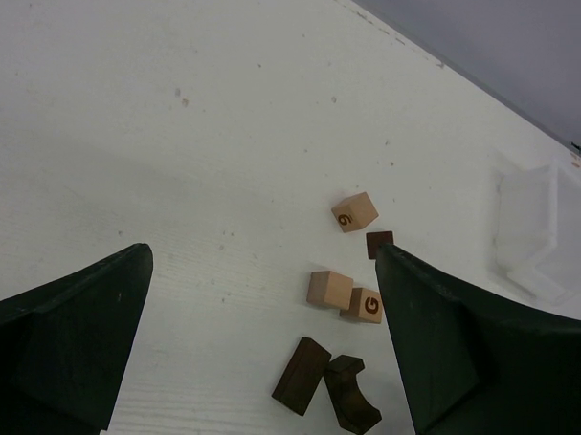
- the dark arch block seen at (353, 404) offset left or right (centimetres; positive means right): 7.6
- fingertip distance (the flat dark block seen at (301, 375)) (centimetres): 22.1
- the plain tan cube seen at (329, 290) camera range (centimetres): 34.4
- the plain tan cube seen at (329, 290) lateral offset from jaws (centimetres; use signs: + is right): 5.4
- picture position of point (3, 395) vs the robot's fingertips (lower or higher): lower
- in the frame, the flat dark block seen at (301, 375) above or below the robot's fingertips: below
